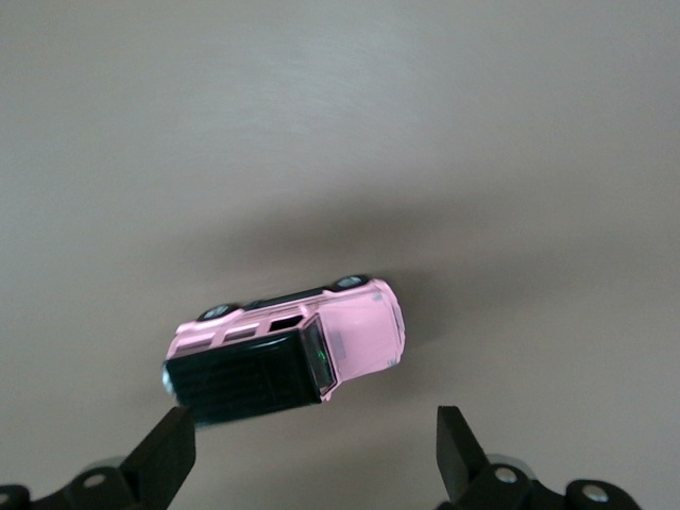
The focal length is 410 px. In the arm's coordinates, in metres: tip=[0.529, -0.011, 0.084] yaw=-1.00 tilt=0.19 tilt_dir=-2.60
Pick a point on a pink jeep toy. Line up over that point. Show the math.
Pink jeep toy: pixel (272, 355)
Spot straight below the gripper: (322, 364)
Error right in the image ~ -0.022 m
Error up in the image ~ 0.010 m
Image right, in the arm's axes = (cos(yaw), sin(yaw)) = (cos(-1.00), sin(-1.00)) = (0.540, -0.841)
Image up, in the arm's axes = (-sin(yaw), cos(yaw)) = (0.841, 0.540)
Move = error right * image right + error up * image up = -0.022 * (0.540, -0.841) + 0.010 * (0.841, 0.540) = (-0.003, 0.024) m
New position = tip + move = (0.529, -0.011) + (-0.003, 0.024) = (0.526, 0.013) m
Length of the move = sqrt((-0.003)**2 + 0.024**2) = 0.024 m
Lined up before moving (within 0.02 m)? 0.024 >= 0.02, so no
